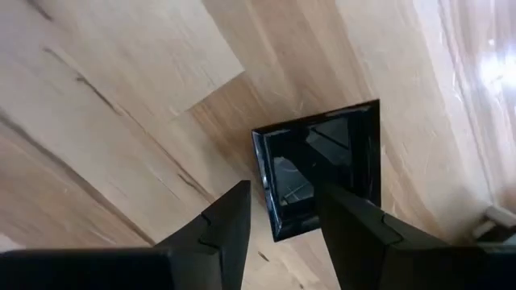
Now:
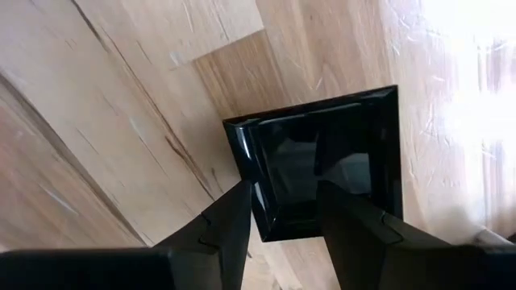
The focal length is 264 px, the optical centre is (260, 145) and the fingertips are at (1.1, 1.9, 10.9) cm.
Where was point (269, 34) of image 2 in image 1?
[249, 74]
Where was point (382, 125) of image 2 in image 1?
[367, 133]
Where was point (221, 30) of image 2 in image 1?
[208, 79]
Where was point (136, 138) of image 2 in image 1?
[155, 179]
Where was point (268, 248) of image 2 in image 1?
[280, 248]
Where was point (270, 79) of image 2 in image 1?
[256, 110]
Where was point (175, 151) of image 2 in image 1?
[188, 184]
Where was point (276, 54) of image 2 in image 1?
[258, 89]
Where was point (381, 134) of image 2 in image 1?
[368, 141]
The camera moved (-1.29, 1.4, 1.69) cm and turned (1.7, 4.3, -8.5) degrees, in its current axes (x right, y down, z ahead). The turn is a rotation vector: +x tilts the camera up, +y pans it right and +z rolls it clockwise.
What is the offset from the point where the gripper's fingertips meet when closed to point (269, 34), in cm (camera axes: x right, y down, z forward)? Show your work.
Same point in image 1: (249, 74)
Lens distortion: small
With the camera's turn undone = (249, 74) rotated by (-1.7, -4.3, 8.5) degrees = (239, 80)
Shift in y = 80 - 34 = 46 px
Pixels from centre = 80 - 145 = -65 px
Depth = (focal length × move down - pixels from centre × move ahead) / shift = (264 × 1.4 - (-65) × 1.69) / 46 = (369.6 - (-109.85)) / 46 = 479.45 / 46 = 10.4 cm
Right of the camera = (x - centre x) × depth / focal length = (269 - 260) × 10.4 / 264 = 0.4 cm
Down from the camera = (y - centre y) × depth / focal length = (34 - 145) × 10.4 / 264 = -4.4 cm
From the fingertips = (right, down, depth) - fingertips = (0.4, -4.4, 10.4) - (1.1, 1.9, 10.9) = (-0.7, -6.3, -0.5) cm
Would the fingertips close on that exact spot? no
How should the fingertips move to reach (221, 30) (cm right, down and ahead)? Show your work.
Same point in image 1: (208, 79)
Lens distortion: small
With the camera's turn undone = (208, 79) rotated by (-1.7, -4.3, 8.5) degrees = (198, 78)
Shift in y = 78 - 30 = 48 px
Pixels from centre = 78 - 145 = -67 px
Depth = (focal length × move down - pixels from centre × move ahead) / shift = (264 × 1.4 - (-67) × 1.69) / 48 = (369.6 - (-113.23)) / 48 = 482.83 / 48 = 10.1 cm
Right of the camera = (x - centre x) × depth / focal length = (221 - 260) × 10.1 / 264 = -1.5 cm
Down from the camera = (y - centre y) × depth / focal length = (30 - 145) × 10.1 / 264 = -4.4 cm
From the fingertips = (right, down, depth) - fingertips = (-1.5, -4.4, 10.1) - (1.1, 1.9, 10.9) = (-2.6, -6.3, -0.8) cm
Would the fingertips close on that exact spot? no
